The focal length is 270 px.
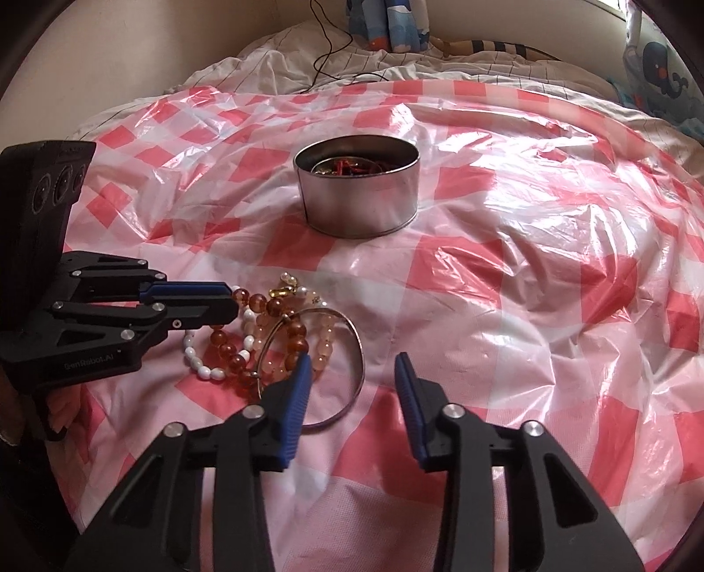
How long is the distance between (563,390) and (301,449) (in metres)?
0.132

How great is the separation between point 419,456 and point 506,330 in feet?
0.302

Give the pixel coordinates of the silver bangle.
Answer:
[352, 352]

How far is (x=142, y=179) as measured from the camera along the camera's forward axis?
0.860ft

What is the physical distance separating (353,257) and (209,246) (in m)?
0.137

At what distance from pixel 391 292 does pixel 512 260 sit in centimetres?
8.0

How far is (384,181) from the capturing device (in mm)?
163

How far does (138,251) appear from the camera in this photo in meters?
0.223

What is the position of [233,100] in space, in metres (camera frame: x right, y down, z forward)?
(-0.274, -0.447, 0.456)

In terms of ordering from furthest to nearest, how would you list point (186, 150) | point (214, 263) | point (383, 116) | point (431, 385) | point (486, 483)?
1. point (186, 150)
2. point (383, 116)
3. point (214, 263)
4. point (431, 385)
5. point (486, 483)

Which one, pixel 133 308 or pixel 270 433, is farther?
pixel 133 308

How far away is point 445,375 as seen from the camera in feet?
0.401

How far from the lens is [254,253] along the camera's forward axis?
201 mm

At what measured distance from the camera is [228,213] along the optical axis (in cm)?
24.5

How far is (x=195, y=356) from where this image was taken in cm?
15.4

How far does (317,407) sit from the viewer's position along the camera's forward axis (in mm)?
126

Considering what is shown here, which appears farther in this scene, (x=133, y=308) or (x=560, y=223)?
(x=560, y=223)

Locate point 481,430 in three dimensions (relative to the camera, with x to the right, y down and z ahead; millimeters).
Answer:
(38, 41, 67)
